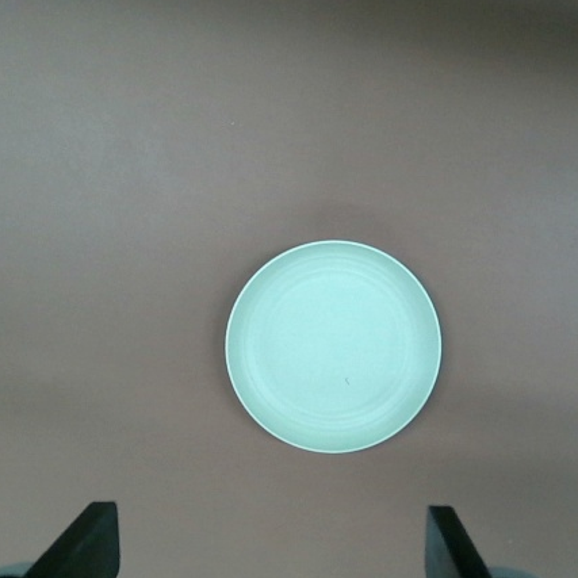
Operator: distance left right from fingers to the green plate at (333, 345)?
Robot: 38 mm right, approximately.
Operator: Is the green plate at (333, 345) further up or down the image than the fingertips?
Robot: In the image, the green plate at (333, 345) appears further up.
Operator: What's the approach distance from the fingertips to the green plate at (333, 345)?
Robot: Approx. 404 mm.
